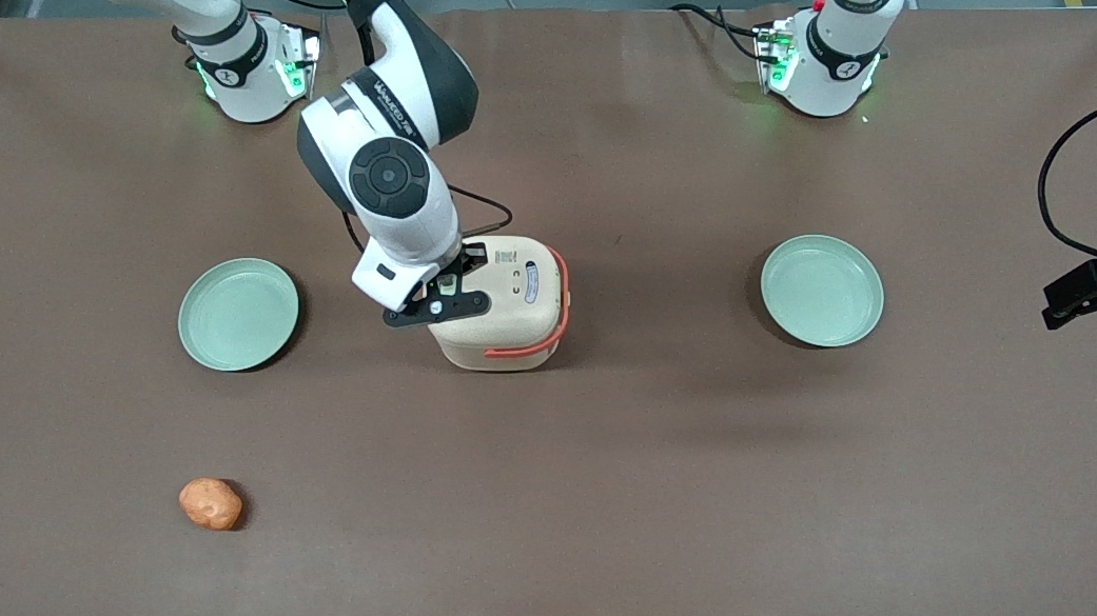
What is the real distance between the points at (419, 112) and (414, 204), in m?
0.11
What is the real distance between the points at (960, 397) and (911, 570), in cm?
28.3
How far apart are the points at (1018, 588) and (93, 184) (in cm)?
163.8
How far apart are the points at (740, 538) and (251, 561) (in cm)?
71.8
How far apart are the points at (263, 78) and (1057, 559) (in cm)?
147.1
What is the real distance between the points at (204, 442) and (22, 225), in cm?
54.8
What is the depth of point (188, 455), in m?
1.08
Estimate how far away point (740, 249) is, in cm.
118.1
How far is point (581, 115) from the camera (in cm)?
128.0
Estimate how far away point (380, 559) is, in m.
1.02
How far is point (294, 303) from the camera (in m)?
1.15
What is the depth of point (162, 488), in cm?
106.3
